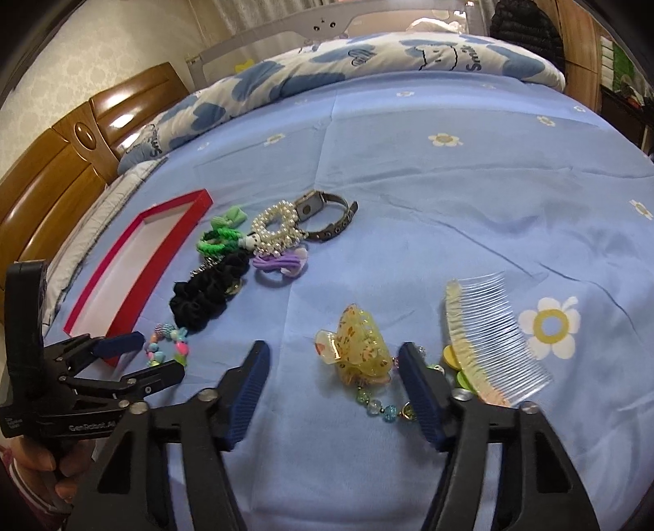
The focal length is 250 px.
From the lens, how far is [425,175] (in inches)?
9.76

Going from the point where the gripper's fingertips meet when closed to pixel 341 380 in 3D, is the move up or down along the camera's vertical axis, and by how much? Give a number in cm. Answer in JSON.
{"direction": "down", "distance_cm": 2.0}

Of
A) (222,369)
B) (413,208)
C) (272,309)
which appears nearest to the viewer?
(222,369)

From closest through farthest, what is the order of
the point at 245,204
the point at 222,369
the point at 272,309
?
the point at 222,369 < the point at 272,309 < the point at 245,204

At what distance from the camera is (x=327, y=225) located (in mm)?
234

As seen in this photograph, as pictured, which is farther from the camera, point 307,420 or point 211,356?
point 211,356

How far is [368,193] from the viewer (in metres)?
0.249

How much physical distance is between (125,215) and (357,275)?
69.9cm

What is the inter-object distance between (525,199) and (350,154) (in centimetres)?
23.2

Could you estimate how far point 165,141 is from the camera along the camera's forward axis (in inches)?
28.46

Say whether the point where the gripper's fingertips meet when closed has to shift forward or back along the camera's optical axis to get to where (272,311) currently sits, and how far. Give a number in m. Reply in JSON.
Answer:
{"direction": "forward", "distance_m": 0.053}

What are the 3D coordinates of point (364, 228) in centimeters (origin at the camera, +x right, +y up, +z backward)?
(2.8, 4.6, -21.6)

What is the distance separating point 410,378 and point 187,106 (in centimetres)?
118.2

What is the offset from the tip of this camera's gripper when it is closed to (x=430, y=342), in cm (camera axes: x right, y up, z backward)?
(5.6, 0.0, -0.8)

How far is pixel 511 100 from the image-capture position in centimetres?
38.2

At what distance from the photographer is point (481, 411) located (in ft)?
0.204

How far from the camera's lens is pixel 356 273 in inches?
7.30

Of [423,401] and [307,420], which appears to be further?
[307,420]

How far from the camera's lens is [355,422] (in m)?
0.119

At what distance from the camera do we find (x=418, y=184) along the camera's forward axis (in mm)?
239

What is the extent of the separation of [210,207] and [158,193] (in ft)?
1.023

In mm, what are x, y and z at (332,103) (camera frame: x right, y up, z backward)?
(-1, 451, -525)

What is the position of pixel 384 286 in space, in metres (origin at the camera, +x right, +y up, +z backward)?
(0.036, -0.004, -0.171)

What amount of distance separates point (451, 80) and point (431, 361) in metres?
0.831

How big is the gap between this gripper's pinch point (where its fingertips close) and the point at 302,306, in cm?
5.7

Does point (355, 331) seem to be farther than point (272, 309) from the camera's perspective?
No

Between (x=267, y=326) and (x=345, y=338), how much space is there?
72 mm
